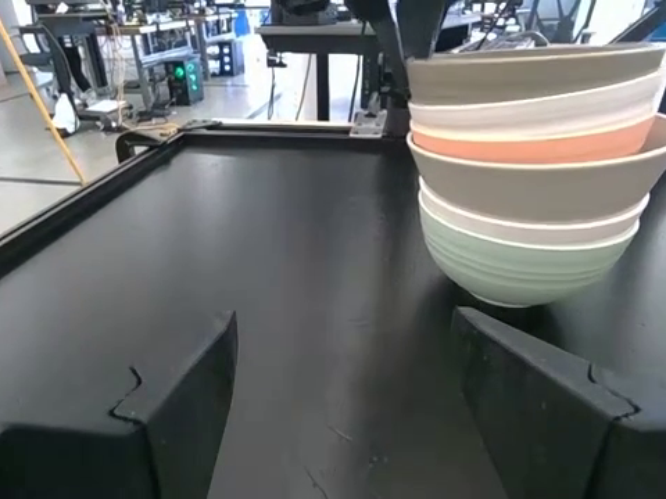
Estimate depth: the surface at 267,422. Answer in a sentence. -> The camera depth at the surface at 267,422 is 260 mm.
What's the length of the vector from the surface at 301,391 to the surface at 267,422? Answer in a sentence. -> Going straight from the surface at 301,391 to the surface at 267,422 covers 30 mm.
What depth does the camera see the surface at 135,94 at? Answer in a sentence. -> The photo places the surface at 135,94 at a depth of 4312 mm.
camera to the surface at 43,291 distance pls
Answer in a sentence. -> From the look of it, the surface at 43,291 is 373 mm from the camera.
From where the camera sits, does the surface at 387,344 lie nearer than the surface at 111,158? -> Yes.
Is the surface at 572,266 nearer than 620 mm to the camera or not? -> Yes.
